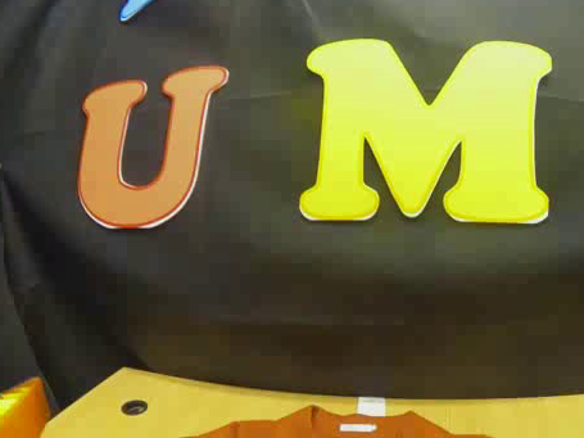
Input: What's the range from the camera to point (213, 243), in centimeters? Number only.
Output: 64.1
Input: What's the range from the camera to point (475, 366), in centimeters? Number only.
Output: 58.8
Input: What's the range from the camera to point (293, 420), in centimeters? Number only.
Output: 57.8
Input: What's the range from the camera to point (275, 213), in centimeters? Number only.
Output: 60.9
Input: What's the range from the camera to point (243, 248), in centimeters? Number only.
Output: 62.8
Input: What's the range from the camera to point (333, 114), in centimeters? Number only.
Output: 57.4
